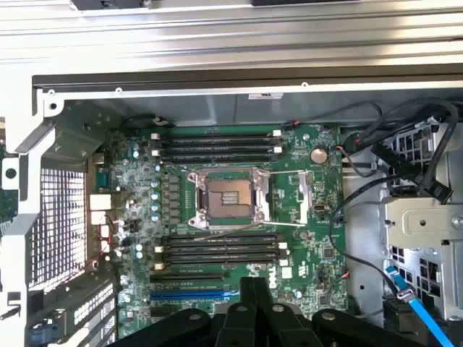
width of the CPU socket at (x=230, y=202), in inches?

The CPU socket at (x=230, y=202) is roughly 3.4 inches across.

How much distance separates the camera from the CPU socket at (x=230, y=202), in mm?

Measured from the camera, the CPU socket at (x=230, y=202) is 356 millimeters away.

